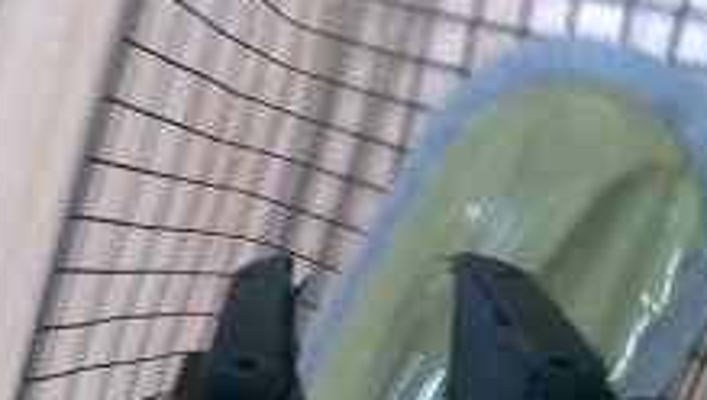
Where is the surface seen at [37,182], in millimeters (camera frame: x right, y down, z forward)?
(-121, -7, 260)

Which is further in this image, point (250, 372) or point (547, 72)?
point (547, 72)

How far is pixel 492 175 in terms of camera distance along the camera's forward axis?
0.517 feet

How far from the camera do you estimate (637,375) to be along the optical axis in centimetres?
14.5

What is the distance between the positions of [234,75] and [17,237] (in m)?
0.111

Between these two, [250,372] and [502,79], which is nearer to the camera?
[250,372]

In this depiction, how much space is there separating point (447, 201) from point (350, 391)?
1.90 inches

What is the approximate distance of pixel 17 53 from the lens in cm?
27.1

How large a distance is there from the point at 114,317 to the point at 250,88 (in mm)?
90

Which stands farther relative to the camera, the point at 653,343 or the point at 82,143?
the point at 82,143

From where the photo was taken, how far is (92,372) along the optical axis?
24.0cm

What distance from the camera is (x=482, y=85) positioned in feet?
0.558

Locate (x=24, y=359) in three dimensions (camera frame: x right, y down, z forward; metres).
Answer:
(-0.127, 0.061, 0.255)

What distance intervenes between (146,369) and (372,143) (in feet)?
0.358

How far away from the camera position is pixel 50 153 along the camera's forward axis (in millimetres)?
259

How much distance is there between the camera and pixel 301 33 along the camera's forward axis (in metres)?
0.222

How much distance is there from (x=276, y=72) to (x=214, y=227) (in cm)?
5.3

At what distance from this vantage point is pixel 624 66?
15.7 centimetres

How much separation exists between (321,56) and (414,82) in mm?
32

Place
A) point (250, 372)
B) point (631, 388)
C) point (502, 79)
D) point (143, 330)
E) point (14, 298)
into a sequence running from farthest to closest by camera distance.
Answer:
1. point (14, 298)
2. point (143, 330)
3. point (502, 79)
4. point (631, 388)
5. point (250, 372)

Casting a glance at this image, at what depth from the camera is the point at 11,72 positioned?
10.67 inches

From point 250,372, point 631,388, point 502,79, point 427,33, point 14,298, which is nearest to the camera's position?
point 250,372

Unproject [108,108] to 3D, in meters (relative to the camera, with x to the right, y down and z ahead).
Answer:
(-0.088, -0.033, 0.250)
